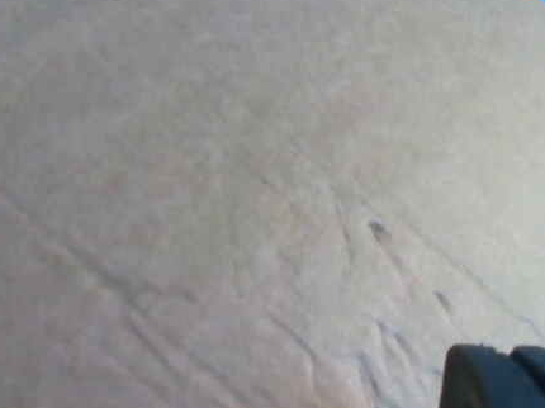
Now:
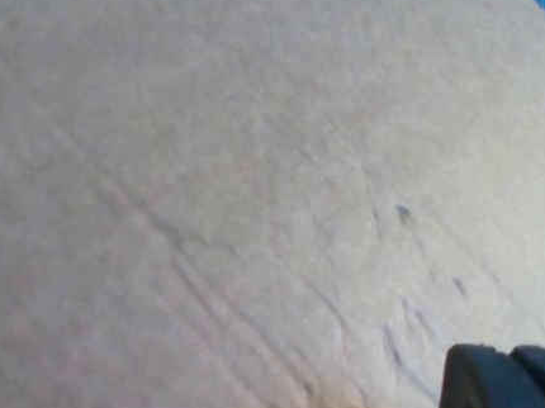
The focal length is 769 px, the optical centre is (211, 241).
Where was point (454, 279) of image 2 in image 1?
[436, 293]
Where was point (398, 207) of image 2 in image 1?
[371, 224]
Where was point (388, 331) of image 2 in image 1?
[364, 360]
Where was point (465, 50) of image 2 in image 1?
[441, 45]
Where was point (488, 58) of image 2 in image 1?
[467, 51]
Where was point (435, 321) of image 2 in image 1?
[416, 341]
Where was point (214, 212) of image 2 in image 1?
[169, 258]
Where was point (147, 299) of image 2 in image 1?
[98, 362]
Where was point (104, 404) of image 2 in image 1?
out of view
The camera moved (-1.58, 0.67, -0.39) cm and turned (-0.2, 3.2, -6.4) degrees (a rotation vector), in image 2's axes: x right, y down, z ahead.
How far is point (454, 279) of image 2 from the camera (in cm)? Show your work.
In image 1: (436, 293)
Lens distortion: small
Corrected for the turn = (436, 293) rotated by (0.2, -3.2, 6.4) degrees = (383, 312)
Parallax in x = 383 − 454 = -71 px
Pixels from centre = 383 − 211 = 172 px
Depth = (focal length × move right − pixels from centre × move ahead) ÷ parallax = (769 × (-1.58) − 172 × (-0.39)) ÷ (-71) = (-1215.02 − (-67.08)) ÷ (-71) = -1147.94 ÷ (-71) = 16.2 cm
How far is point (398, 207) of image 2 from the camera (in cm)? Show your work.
In image 1: (371, 224)
Lens distortion: small
Corrected for the turn = (371, 224) rotated by (0.2, -3.2, 6.4) degrees = (328, 237)
Parallax in x = 328 − 398 = -70 px
Pixels from centre = 328 − 211 = 117 px
Depth = (focal length × move right − pixels from centre × move ahead) ÷ parallax = (769 × (-1.58) − 117 × (-0.39)) ÷ (-70) = (-1215.02 − (-45.63)) ÷ (-70) = -1169.39 ÷ (-70) = 16.7 cm
